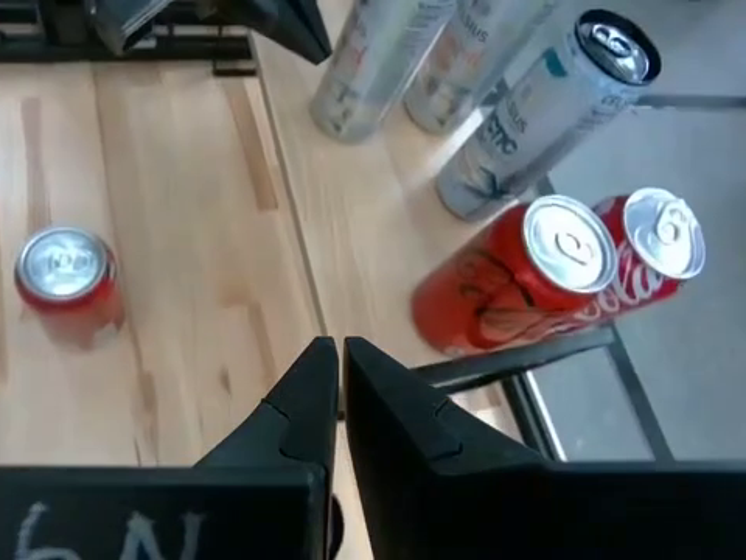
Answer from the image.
Q1. To get rid of the silver can at column 487, row 31 with a single half-width crop, which side should I cut away, left or right? Format: JSON
A1. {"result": "right"}

Q2. Would the NumPy slice img[:, img.shape[1] // 2:] include the red canned beverage at column 526, row 274? Format: JSON
A2. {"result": "yes"}

Q3. Suppose a camera move to centre the red canned beverage at column 526, row 274 is too small. Which side of centre will the red canned beverage at column 526, row 274 still be on, left or right? Format: JSON
A3. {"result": "right"}

